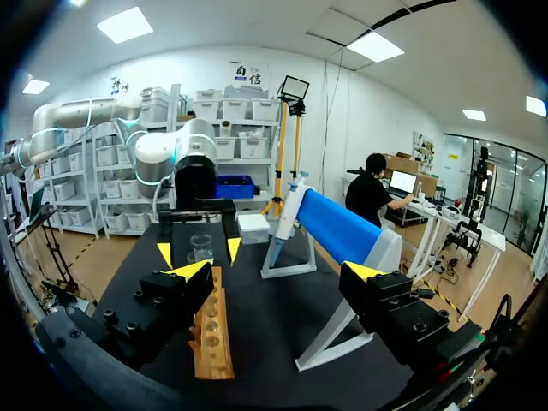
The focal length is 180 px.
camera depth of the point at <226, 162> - 178.5 cm
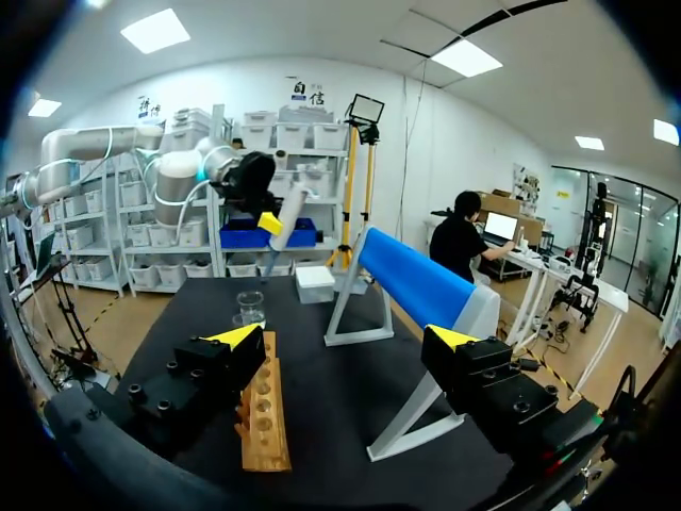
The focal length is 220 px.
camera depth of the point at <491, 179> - 296.0 cm
